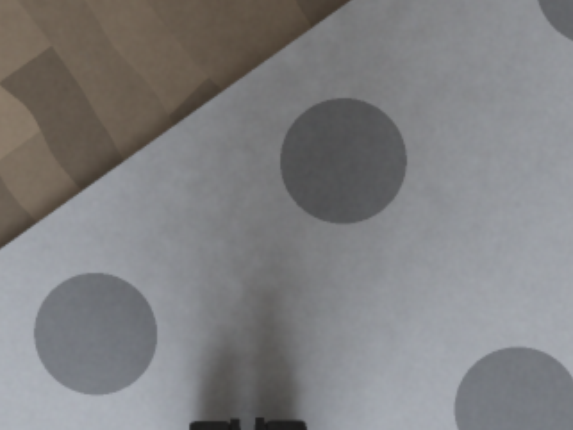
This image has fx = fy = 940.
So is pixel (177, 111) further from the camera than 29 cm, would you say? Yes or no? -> no
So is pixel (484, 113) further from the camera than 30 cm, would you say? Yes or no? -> no
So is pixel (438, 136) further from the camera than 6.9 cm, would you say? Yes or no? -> yes
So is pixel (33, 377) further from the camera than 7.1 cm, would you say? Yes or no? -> yes
